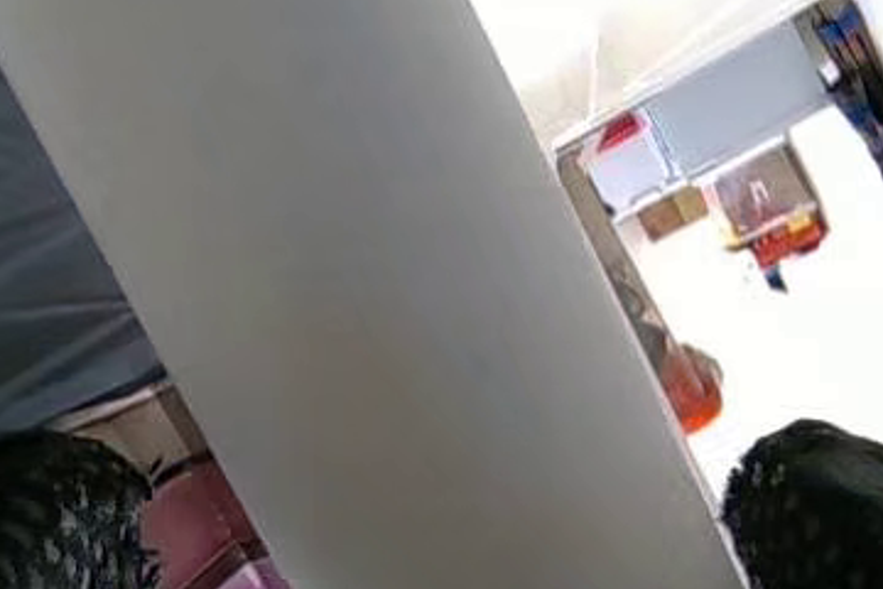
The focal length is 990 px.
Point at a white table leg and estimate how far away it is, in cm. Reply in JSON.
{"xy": [371, 364], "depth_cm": 8.0}
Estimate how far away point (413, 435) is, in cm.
7.9
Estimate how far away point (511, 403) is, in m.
0.08
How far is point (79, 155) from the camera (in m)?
0.09
